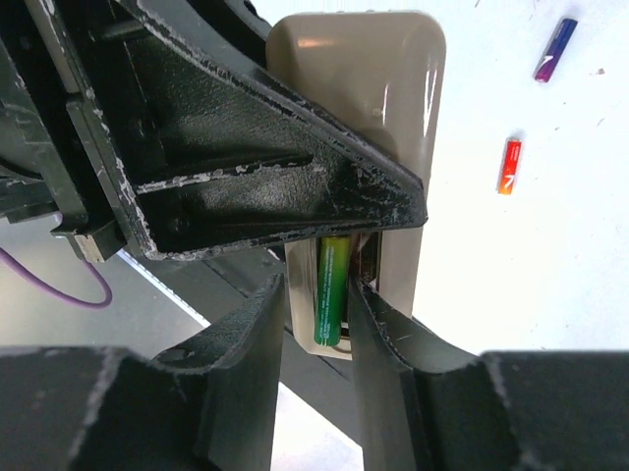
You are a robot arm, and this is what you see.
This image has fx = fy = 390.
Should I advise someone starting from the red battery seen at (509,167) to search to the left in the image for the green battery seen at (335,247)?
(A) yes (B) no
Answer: (A)
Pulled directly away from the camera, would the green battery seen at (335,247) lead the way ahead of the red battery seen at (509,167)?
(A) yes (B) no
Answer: (B)
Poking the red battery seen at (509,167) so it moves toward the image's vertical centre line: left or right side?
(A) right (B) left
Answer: (A)
